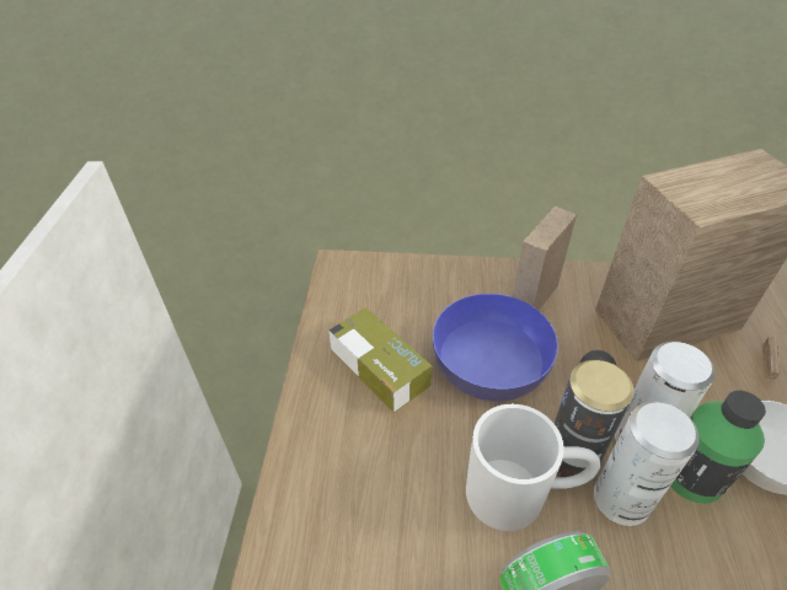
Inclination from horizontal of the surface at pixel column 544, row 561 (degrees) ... 21°
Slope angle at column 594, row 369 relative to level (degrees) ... 0°
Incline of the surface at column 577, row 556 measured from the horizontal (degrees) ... 14°
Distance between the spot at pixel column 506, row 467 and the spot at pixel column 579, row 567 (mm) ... 149 mm
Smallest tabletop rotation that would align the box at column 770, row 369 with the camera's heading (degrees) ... 22°
